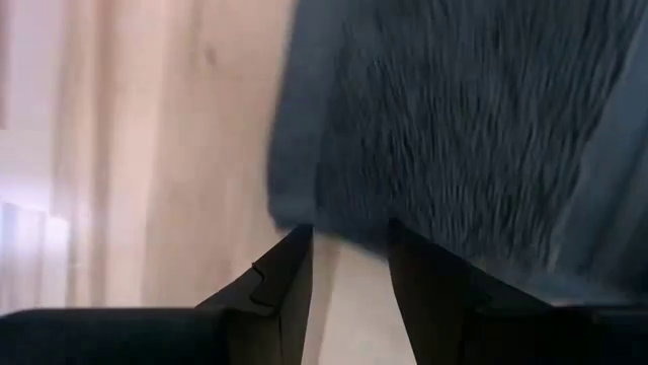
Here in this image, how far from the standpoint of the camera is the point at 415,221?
116 millimetres

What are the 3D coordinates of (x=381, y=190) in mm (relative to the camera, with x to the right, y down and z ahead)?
(21, 2, 119)

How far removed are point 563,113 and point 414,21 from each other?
55 mm

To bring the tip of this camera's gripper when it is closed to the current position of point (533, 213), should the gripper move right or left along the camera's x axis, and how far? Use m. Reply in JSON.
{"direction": "right", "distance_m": 0.057}

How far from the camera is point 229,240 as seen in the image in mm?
137

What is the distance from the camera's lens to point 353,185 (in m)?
0.12

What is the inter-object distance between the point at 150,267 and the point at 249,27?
112 mm

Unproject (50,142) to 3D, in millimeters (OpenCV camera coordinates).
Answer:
(-132, -20, 157)

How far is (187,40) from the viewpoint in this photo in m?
0.13

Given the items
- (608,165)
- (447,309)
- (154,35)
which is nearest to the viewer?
(447,309)

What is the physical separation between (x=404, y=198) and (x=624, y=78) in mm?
73

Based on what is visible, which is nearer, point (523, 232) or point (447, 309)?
point (447, 309)

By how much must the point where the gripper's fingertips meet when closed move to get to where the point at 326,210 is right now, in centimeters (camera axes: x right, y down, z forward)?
(-0.9, -0.8, 1.6)

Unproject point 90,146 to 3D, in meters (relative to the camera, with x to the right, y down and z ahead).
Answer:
(-0.108, -0.017, 0.151)

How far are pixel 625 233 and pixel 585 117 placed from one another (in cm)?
3.7

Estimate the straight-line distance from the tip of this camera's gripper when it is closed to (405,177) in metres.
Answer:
0.03

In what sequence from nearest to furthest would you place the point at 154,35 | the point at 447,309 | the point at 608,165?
the point at 447,309 → the point at 608,165 → the point at 154,35

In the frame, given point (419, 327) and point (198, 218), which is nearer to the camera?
point (419, 327)

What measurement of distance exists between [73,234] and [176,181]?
67mm

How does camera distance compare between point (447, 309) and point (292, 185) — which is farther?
point (292, 185)

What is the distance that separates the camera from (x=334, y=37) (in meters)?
0.12

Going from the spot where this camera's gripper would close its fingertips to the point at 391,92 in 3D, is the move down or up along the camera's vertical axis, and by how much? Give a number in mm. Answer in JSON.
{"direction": "up", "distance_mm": 50}

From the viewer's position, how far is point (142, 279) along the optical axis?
15.1 centimetres

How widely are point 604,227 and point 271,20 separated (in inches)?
5.19

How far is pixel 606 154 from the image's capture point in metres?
0.10

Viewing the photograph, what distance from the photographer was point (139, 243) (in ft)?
0.49

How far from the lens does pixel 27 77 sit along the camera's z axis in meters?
0.16
